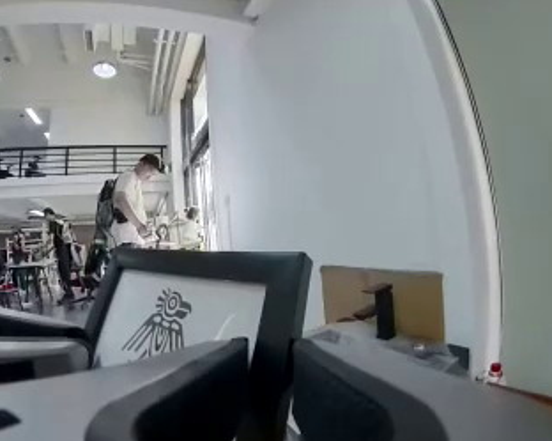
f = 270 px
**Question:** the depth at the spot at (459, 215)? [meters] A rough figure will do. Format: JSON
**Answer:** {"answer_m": 0.67}

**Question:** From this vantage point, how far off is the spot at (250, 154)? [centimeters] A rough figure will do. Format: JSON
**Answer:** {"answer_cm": 200}

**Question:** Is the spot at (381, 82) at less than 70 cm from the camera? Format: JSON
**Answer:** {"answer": false}

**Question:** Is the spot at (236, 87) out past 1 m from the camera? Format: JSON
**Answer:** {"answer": true}

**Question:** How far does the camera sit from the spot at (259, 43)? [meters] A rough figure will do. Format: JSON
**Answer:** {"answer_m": 1.74}

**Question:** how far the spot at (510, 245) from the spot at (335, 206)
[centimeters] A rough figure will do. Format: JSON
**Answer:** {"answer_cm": 69}

